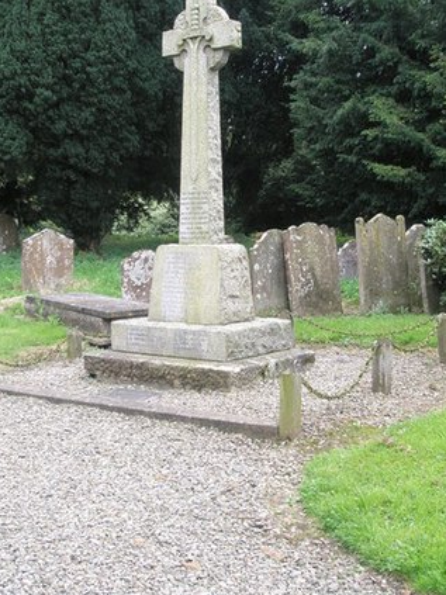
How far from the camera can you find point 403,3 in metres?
15.9

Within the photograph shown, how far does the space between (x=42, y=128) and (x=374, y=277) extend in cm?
976

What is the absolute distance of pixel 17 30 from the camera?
18080mm

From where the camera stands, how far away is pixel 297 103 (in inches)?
701

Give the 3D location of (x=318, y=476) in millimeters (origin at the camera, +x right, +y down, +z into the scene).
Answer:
(577, 1080, 4892)

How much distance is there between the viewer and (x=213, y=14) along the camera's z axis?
8.34m

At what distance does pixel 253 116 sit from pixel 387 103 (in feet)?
18.8

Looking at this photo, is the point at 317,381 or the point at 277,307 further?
the point at 277,307

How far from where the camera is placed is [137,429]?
6208 mm

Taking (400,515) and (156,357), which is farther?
(156,357)

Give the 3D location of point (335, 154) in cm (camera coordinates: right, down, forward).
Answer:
(250, -319, 1787)

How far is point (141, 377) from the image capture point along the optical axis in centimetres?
785

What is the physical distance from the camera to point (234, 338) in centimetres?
770

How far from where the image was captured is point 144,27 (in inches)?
768

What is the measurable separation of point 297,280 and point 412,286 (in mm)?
1836

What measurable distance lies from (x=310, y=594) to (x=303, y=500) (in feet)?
3.40

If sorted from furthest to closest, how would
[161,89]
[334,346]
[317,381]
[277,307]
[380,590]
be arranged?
[161,89]
[277,307]
[334,346]
[317,381]
[380,590]

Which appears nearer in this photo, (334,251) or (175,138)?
(334,251)

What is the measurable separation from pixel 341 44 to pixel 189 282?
1093 cm

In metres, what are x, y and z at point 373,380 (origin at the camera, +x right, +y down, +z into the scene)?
(1.35, 0.74, 7.26)

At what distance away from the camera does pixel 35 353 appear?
9.64m

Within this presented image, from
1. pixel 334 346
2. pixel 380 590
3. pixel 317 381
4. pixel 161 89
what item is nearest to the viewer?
pixel 380 590

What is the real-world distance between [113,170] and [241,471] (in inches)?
589
